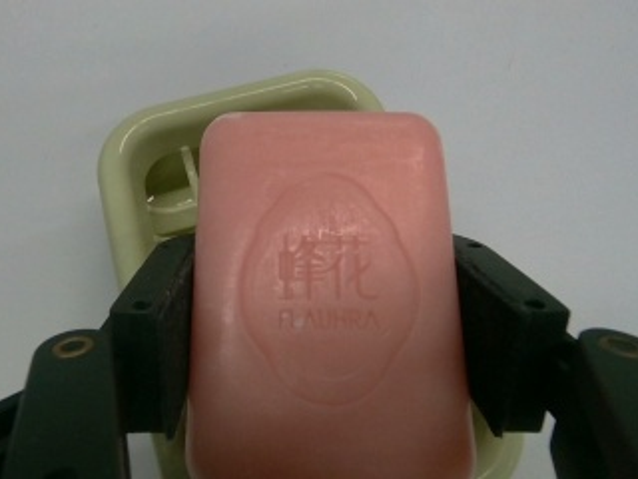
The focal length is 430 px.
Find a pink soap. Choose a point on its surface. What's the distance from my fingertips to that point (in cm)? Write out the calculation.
Where the fingertips would meet: at (308, 268), depth ≈ 11.4 cm
Pink soap: at (327, 390), depth ≈ 7.0 cm
Ahead = object depth - fingertip depth = 7.0 - 11.4 = -4.4 cm
Right of the fingertips ≈ 0.0 cm
Down from the fingertips ≈ 1.7 cm
Total distance = √(ahead² + right² + down²) = √((-4.4)² + 0.0² + 1.7²) = 4.7 cm
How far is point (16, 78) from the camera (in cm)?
16.5
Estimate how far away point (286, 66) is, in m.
0.172
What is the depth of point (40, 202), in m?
0.148
